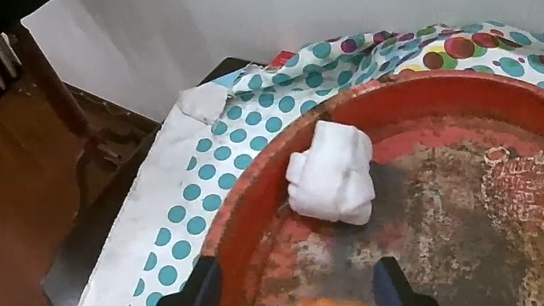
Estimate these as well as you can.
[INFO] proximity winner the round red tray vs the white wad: The white wad
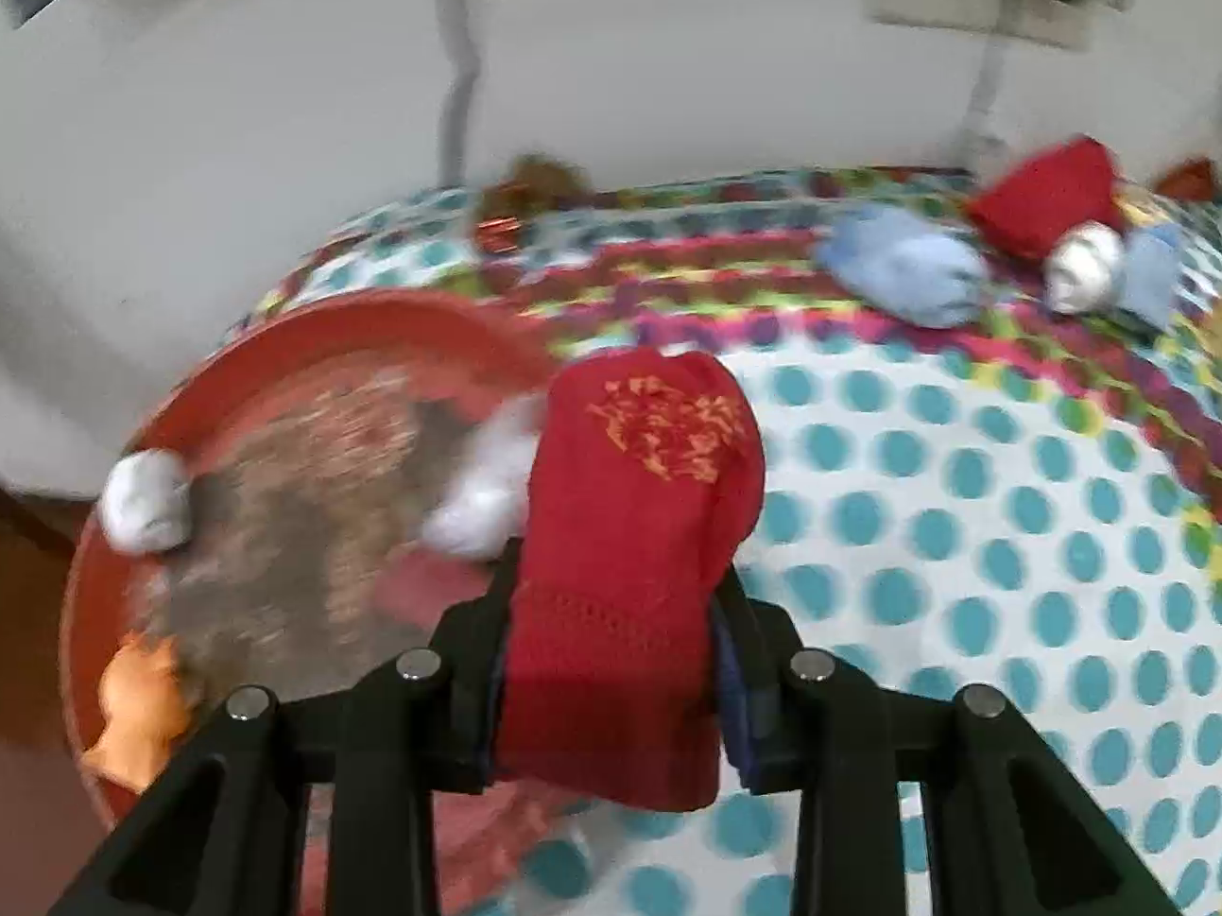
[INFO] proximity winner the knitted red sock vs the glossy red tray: The knitted red sock
